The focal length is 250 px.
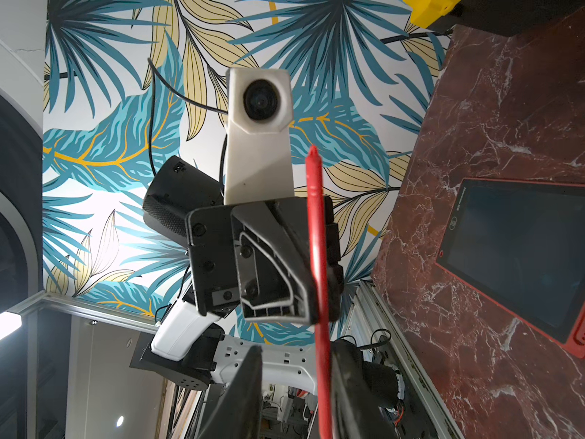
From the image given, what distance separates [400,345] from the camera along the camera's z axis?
1.579 ft

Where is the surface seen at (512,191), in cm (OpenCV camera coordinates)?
(28.2, -3.4, 31.2)

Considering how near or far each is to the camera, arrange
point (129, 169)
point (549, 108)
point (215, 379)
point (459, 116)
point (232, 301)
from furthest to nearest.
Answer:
point (129, 169), point (459, 116), point (215, 379), point (549, 108), point (232, 301)

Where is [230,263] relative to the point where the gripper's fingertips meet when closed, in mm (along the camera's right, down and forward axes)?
(-41, -23, 64)

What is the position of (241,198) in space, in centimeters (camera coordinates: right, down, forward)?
(-3.3, -1.3, 16.0)

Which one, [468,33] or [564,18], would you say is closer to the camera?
[564,18]

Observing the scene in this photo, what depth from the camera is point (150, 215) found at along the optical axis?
218 millimetres

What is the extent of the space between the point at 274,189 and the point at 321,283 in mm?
89

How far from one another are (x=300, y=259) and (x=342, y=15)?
0.69 m

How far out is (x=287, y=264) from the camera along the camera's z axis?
9.9 centimetres

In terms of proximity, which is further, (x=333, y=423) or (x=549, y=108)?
(x=549, y=108)

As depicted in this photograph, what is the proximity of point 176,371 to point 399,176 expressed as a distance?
2.132 feet

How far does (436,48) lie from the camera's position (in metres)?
0.60

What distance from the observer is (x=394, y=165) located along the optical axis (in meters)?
0.67

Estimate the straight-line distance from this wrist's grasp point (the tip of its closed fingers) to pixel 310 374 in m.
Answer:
0.37

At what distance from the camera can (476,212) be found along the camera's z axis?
14.37 inches

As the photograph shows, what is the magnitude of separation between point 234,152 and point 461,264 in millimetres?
380

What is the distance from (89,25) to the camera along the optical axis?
22.70 inches

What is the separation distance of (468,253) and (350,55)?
1.648 ft

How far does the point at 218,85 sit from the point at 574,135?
0.64m

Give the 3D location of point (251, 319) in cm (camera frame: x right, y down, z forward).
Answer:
(-2.3, 5.3, 14.1)

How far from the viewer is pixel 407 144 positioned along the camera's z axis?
655 mm

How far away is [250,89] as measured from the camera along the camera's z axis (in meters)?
0.14

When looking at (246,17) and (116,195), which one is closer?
(246,17)

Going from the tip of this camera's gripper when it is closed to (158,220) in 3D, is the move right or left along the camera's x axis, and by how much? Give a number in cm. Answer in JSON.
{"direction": "left", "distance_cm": 12.0}

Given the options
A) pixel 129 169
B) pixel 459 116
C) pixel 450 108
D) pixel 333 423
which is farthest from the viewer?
pixel 129 169

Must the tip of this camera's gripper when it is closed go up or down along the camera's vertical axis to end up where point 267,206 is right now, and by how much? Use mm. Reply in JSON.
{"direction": "up", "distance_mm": 57}
